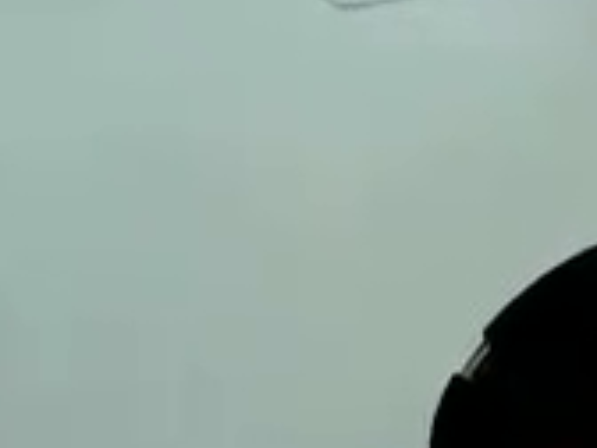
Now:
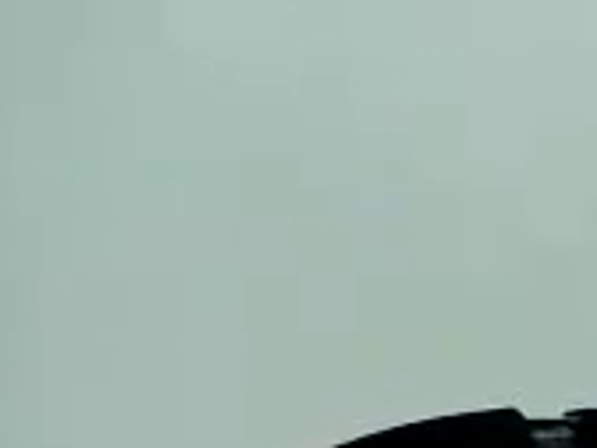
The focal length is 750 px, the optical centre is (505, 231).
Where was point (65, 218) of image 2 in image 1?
[95, 303]
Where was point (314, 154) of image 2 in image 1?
[281, 201]
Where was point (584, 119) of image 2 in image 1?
[472, 126]
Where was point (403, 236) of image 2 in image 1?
[385, 242]
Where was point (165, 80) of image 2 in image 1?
[115, 173]
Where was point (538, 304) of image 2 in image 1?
[505, 261]
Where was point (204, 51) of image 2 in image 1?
[135, 143]
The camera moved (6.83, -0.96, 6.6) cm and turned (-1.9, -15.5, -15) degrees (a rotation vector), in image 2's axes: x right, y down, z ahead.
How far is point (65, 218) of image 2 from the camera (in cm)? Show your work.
Match in image 1: (95, 303)
Lens distortion: too large to triangulate
Depth ≈ 23.2 cm
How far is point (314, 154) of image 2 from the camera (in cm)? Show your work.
Match in image 1: (281, 201)
Lens distortion: too large to triangulate
Depth ≈ 27.1 cm
